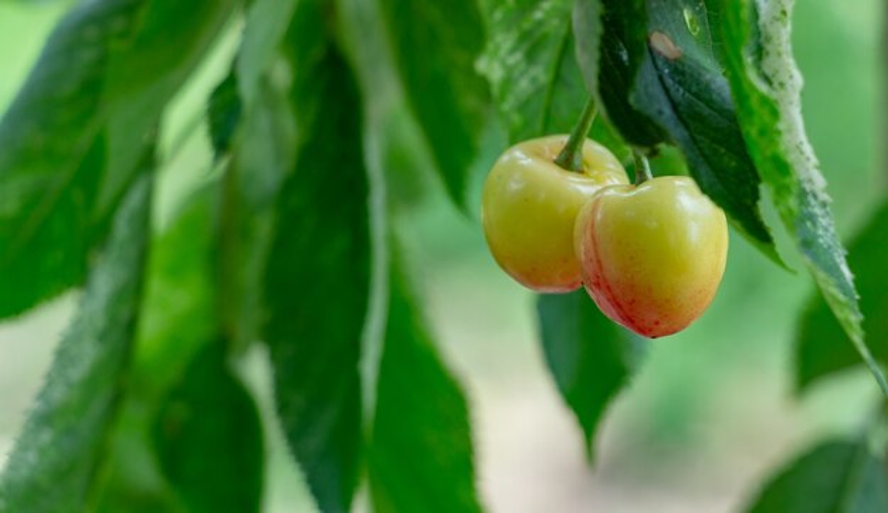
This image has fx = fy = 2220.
- Determine whether point (82, 111) is positioned at a distance of less than 1 metre from the camera.
- Yes.
- Point (592, 414) and the cherry stem at (578, 139): which is further from the camera?
- Point (592, 414).
- Please tell me the depth of the yellow-green cherry at (653, 252) as seen from the camera.
- 0.298 metres.
- please estimate depth for point (349, 58)
- 0.444 metres.
- Work out how far the yellow-green cherry at (653, 252) is from the cherry stem at (578, 139).
- 0.022 metres.
- For this image, determine the depth of point (617, 349).
- 0.423 metres.
